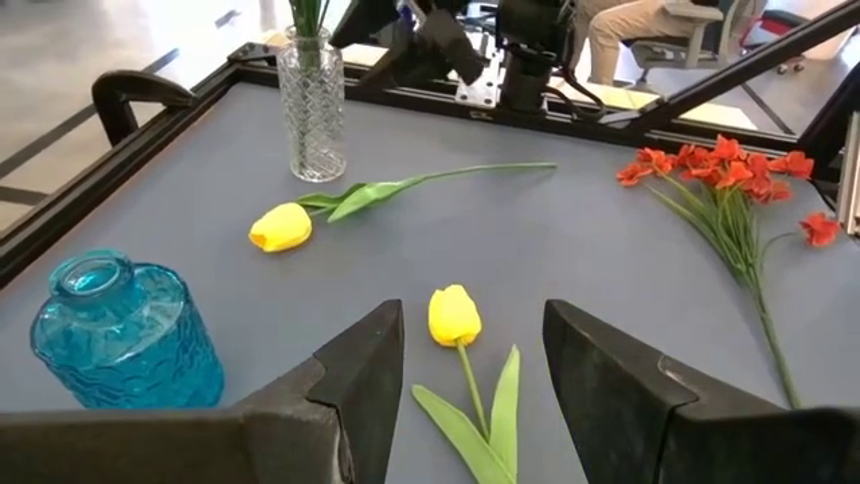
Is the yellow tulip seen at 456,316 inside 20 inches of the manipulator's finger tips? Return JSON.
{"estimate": true}
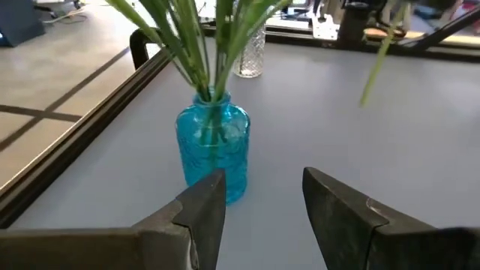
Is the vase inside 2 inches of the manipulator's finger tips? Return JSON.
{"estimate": false}
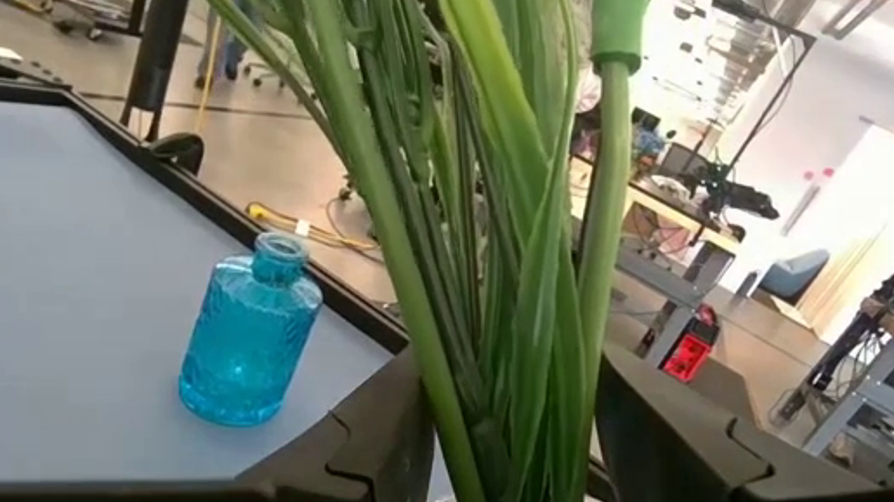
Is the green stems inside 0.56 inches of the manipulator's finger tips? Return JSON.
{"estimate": false}
